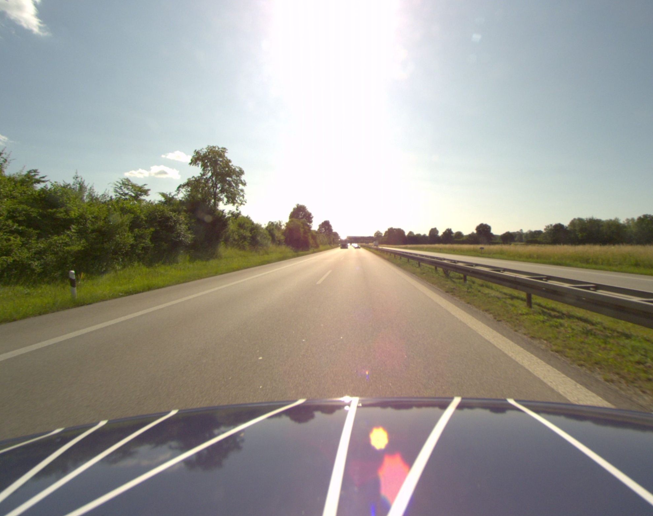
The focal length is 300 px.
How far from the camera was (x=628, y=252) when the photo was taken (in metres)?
21.1

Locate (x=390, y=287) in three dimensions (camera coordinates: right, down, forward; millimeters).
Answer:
(2316, 1052, 10641)

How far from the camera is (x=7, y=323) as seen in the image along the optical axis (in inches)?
303

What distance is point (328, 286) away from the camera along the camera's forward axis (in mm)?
11872

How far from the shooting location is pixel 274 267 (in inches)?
909

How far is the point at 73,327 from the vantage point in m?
7.31

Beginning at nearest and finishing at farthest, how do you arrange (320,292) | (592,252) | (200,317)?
1. (200,317)
2. (320,292)
3. (592,252)

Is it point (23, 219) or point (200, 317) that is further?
point (23, 219)

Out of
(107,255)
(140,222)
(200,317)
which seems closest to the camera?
(200,317)

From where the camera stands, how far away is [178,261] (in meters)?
21.2

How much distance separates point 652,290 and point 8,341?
17574 mm

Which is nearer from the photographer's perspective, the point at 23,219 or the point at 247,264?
the point at 23,219

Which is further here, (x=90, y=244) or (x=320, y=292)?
(x=90, y=244)

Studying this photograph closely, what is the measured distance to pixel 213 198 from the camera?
1324 inches

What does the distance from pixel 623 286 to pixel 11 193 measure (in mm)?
24557

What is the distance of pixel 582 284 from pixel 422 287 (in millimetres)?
6697

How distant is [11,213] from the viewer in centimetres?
1320

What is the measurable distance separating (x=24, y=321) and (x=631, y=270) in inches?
1032

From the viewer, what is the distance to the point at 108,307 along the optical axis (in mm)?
9516

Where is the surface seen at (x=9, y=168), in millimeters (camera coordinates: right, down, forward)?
(-12357, -3553, 13064)

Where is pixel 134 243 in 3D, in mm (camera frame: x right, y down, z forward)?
(-10544, -838, 17858)

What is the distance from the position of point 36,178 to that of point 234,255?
47.7ft

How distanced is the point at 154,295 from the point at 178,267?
9.49m
